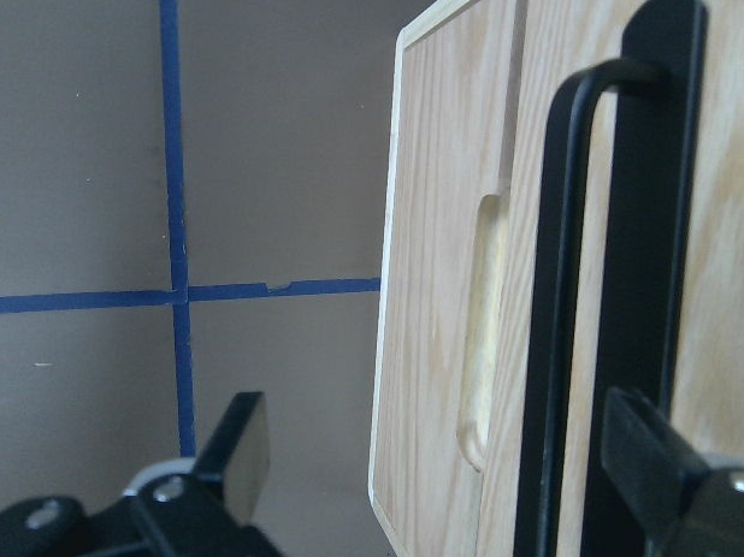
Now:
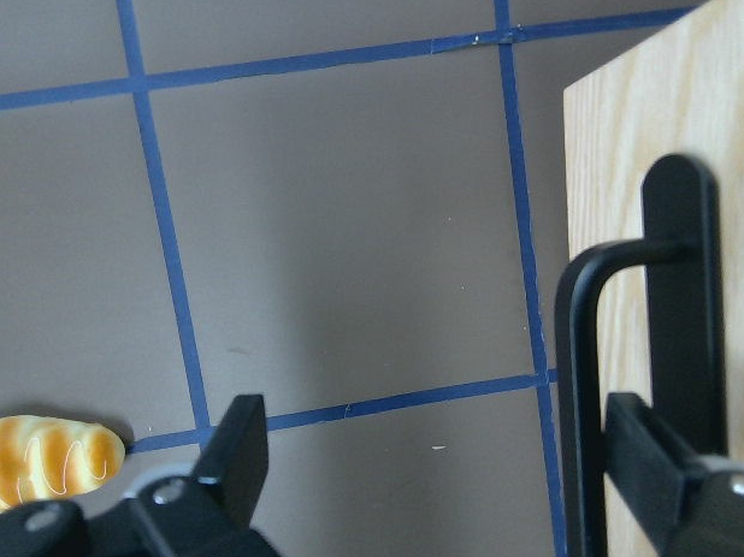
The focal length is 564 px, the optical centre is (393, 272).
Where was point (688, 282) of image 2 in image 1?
moved
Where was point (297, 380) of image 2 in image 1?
out of view
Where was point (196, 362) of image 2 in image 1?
out of view
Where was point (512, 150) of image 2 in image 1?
[164, 31]
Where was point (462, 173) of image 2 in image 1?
[100, 44]
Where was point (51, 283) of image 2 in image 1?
out of view
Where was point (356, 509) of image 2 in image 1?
out of view
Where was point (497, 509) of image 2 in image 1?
[113, 441]
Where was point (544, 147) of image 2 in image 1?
[204, 36]
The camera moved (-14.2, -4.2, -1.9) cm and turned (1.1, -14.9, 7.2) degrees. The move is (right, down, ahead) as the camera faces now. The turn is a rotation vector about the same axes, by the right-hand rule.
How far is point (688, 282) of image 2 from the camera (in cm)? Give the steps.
In image 1: it moved, so can't triangulate
Estimated depth ≈ 16.1 cm
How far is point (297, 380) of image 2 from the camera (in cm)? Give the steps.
In image 1: out of view, so can't triangulate
Estimated depth ≈ 38.9 cm
